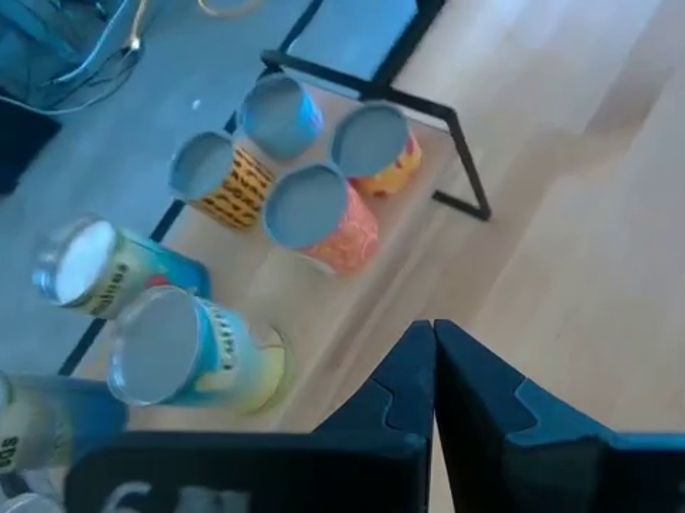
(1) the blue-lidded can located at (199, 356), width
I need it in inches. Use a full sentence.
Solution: The physical width of the blue-lidded can located at (199, 356) comes out to 2.4 in.
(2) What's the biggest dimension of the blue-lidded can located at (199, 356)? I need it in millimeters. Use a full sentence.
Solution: Physically, the blue-lidded can located at (199, 356) is about 108 mm in length.
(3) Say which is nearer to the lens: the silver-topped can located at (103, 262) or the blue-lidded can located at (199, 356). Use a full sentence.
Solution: Comparing the silver-topped can located at (103, 262) with the blue-lidded can located at (199, 356), the nearer to the camera is the blue-lidded can.
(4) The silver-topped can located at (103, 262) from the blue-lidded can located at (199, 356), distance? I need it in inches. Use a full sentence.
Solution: Between the silver-topped can located at (103, 262) and the blue-lidded can located at (199, 356), the distance is 4.3 in.
